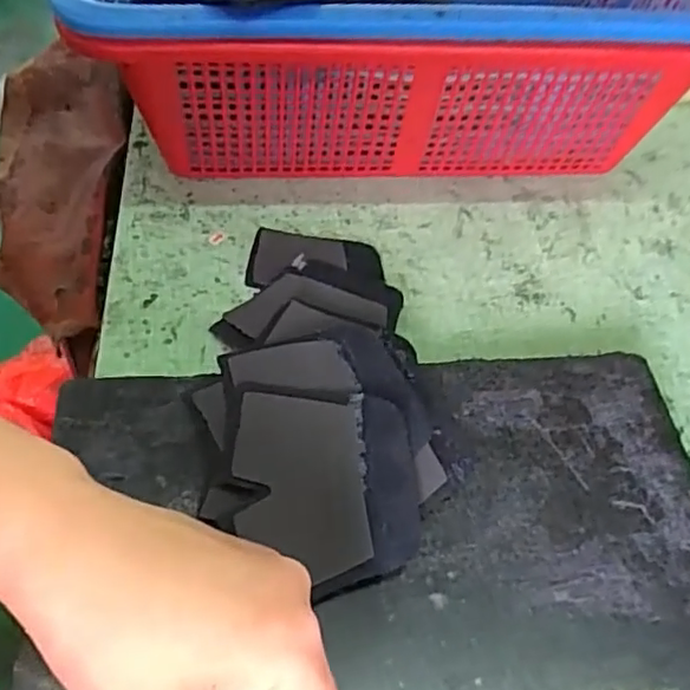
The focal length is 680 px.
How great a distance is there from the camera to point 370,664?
0.859 ft

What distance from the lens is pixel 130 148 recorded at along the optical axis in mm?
469

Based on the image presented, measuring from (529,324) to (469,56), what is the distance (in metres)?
0.154

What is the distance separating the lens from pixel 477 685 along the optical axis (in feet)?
0.858

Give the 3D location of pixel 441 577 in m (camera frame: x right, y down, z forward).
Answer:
(0.040, 0.097, 0.285)

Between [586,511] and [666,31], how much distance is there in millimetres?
260

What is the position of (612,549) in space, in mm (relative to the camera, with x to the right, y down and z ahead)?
(117, 90, 299)

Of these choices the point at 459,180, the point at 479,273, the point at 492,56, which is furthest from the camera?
the point at 459,180

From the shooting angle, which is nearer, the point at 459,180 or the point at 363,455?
the point at 363,455

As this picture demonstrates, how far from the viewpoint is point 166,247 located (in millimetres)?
417

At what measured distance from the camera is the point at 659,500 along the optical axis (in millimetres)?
315

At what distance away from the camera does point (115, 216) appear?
17.29 inches

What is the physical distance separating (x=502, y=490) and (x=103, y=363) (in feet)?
0.709

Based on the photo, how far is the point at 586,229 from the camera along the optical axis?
0.464 metres

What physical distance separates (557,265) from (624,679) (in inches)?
9.98

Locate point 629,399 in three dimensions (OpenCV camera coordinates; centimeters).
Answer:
(14.5, 2.8, 34.8)

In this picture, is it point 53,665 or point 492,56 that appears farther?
point 492,56

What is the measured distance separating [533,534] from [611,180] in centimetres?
30.4

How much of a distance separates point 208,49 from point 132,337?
0.506 feet

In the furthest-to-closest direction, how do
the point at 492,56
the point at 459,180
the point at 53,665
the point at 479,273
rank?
1. the point at 459,180
2. the point at 479,273
3. the point at 492,56
4. the point at 53,665

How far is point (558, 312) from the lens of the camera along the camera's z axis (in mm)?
413

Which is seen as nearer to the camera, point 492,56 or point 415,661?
point 415,661

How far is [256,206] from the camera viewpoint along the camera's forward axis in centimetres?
44.6
